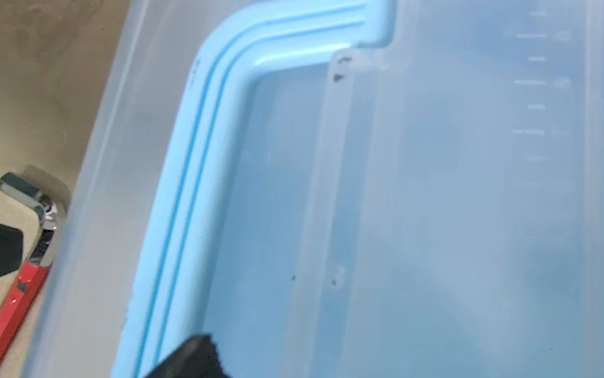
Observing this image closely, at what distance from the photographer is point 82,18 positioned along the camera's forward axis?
347mm

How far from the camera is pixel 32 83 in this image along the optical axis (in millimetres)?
352

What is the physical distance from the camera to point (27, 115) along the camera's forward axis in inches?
13.72

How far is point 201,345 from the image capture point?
10.5cm

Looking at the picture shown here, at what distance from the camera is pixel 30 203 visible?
0.329 m

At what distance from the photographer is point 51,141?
336 millimetres

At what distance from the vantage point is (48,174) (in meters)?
0.332
